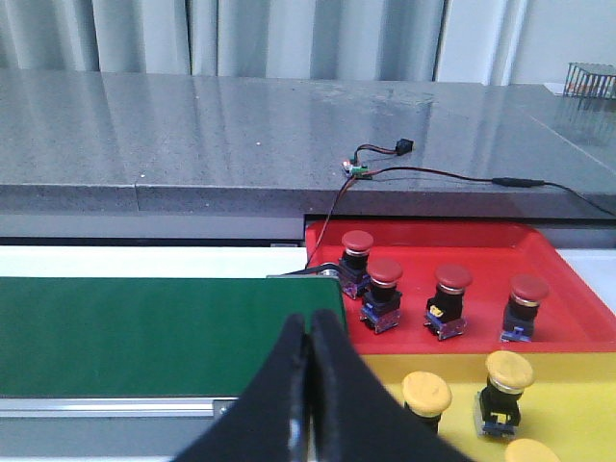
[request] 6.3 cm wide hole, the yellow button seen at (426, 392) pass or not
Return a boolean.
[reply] true
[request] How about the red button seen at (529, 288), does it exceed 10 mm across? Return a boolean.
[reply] true
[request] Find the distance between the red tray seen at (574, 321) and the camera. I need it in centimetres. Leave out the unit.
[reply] 54.4
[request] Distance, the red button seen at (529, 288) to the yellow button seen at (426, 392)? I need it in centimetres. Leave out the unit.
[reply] 18.1
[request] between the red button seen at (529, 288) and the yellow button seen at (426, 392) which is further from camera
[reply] red button
